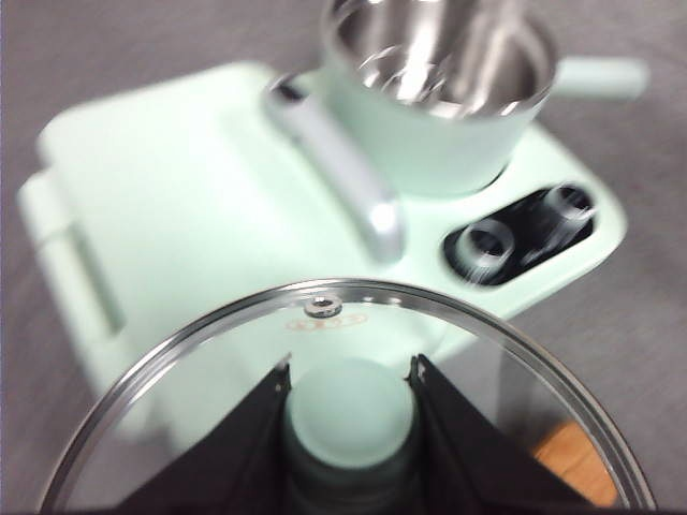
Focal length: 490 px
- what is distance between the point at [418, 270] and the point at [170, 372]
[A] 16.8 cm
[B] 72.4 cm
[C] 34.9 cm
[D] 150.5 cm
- A
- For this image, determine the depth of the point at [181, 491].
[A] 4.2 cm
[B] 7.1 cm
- B
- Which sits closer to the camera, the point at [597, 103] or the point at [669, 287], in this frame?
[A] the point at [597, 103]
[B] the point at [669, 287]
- B
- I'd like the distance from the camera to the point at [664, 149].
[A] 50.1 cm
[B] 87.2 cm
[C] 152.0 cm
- A
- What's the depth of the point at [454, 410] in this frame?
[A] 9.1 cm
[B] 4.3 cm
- A
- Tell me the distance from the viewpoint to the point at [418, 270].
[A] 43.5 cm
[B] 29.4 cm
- B
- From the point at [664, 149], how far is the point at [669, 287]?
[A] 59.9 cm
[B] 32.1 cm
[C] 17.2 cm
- C
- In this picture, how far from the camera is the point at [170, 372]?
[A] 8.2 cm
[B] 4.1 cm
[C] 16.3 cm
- C
